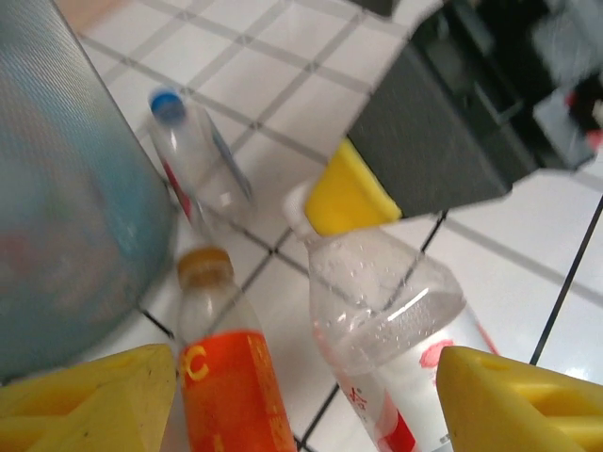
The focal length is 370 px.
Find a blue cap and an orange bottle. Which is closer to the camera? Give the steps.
Blue cap: at (168, 110), depth: about 34.5 cm
Orange bottle: at (233, 402), depth: about 20.2 cm
Depths: 20.2 < 34.5
Closer: orange bottle
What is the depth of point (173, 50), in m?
0.445
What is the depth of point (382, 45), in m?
0.414
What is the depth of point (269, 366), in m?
0.225
